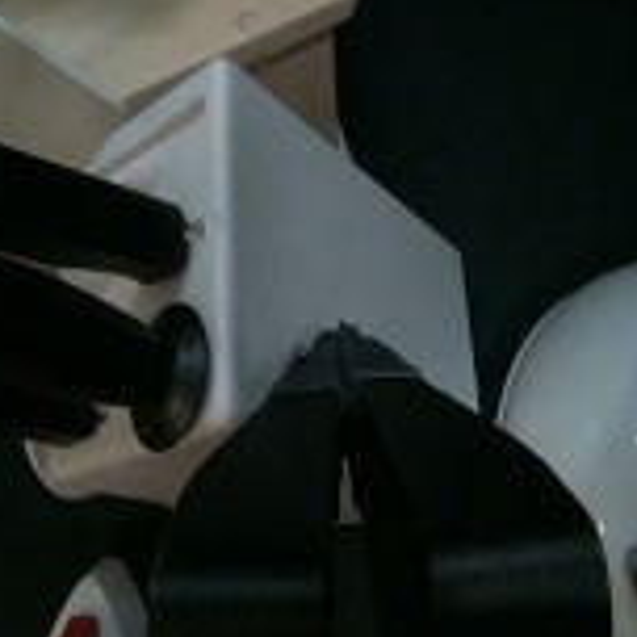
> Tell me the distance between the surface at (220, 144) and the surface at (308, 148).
3.3cm
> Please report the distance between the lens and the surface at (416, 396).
11.0cm
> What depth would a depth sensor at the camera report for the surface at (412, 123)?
29.7cm
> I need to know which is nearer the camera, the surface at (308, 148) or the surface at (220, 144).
The surface at (220, 144)
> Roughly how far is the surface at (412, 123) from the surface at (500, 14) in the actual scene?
6.2cm
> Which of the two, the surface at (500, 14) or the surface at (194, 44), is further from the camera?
The surface at (500, 14)
